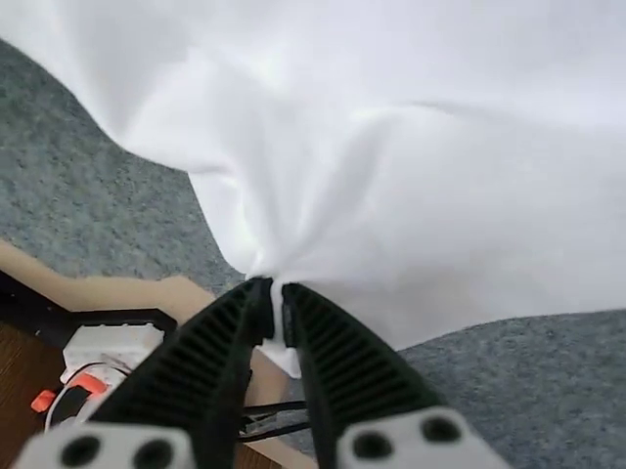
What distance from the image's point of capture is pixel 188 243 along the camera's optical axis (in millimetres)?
193

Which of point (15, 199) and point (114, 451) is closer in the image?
point (114, 451)

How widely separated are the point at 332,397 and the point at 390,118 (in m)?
0.079

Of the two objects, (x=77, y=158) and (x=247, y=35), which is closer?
(x=247, y=35)

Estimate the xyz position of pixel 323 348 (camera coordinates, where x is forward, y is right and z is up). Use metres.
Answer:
(0.100, 0.004, -0.027)

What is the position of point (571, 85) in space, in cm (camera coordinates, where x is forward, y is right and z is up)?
(11.6, 6.9, 3.7)

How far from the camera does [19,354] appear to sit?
27.4 cm

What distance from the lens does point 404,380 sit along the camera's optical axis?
0.293 feet

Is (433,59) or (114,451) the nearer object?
(114,451)

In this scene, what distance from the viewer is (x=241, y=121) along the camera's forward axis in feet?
0.443

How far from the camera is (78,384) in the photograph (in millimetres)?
251

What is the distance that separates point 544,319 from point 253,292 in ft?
0.422

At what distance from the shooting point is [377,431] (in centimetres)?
7.5

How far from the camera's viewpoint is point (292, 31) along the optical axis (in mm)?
119

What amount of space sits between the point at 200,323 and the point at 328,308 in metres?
0.032

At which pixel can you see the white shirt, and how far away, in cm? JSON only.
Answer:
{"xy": [412, 147], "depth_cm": 13.3}

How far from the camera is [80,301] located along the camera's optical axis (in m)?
0.243

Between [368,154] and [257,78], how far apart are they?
40mm
